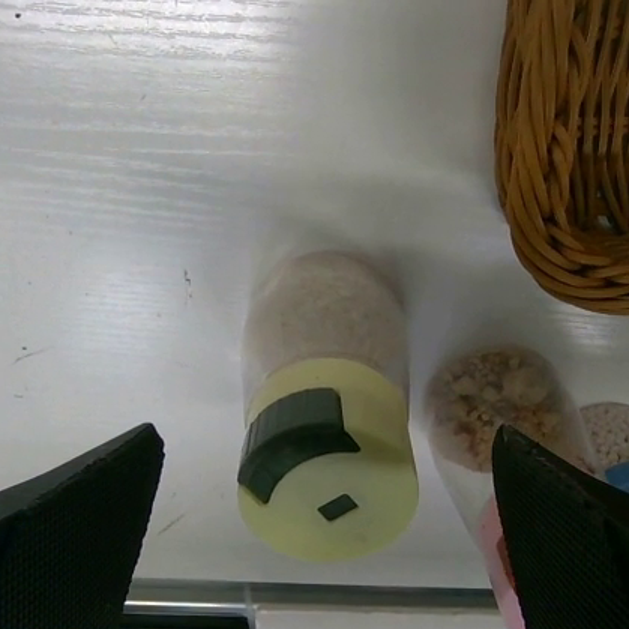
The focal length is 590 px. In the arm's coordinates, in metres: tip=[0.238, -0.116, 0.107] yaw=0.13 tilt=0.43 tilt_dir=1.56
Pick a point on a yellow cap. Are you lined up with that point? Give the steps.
Yellow cap: pixel (328, 491)
Going straight down, the gripper lands at: (322, 431)
Gap right in the image ~ 0.000 m
Gap up in the image ~ -0.012 m
Image right, in the arm's axes = (cos(yaw), sin(yaw)) = (cos(0.13), sin(0.13)) = (0.992, 0.130)
Image up, in the arm's axes = (-sin(yaw), cos(yaw)) = (-0.130, 0.992)
Move = gap right * image right + gap up * image up = 0.000 * (0.992, 0.130) + (-0.012) * (-0.130, 0.992) = (0.002, -0.012) m
New position = tip + move = (0.238, -0.116) + (0.002, -0.012) = (0.240, -0.128) m
Distance to move = sqrt(0.002**2 + (-0.012)**2) = 0.012 m
Lined up (within 0.02 m)? 0.012 < 0.02, so yes
